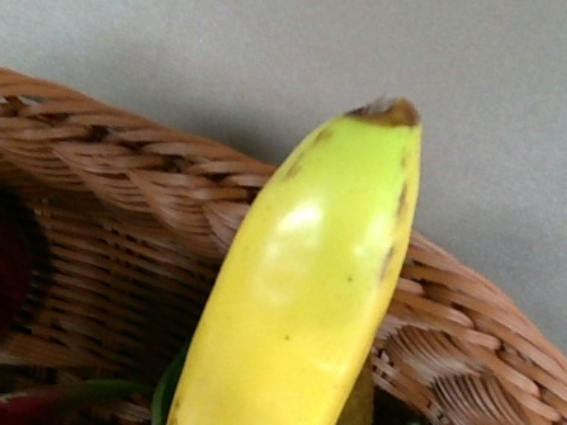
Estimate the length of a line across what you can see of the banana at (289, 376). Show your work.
Actual size ≈ 3.6 cm
Edge pixels: (190, 347), (347, 394)
Apparent size = √((347 - 190)² + (394 - 347)²) = 164 px
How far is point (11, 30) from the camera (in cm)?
22.9
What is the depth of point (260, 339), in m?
0.121
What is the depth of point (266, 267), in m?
0.119
